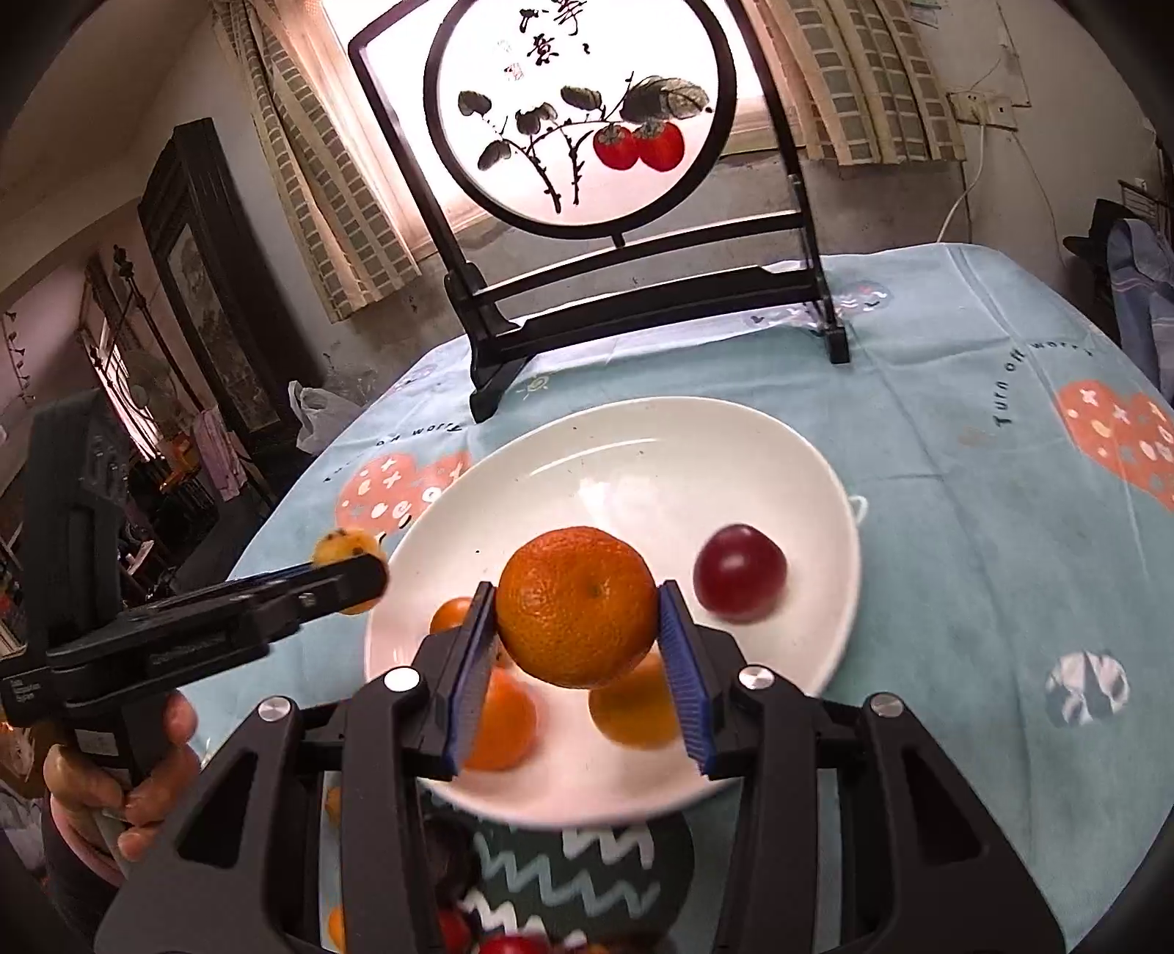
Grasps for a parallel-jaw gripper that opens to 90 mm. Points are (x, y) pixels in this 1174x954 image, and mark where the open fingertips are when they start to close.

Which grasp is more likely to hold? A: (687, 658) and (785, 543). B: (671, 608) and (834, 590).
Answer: A

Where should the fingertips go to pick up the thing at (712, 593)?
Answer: [[673, 604], [809, 587]]

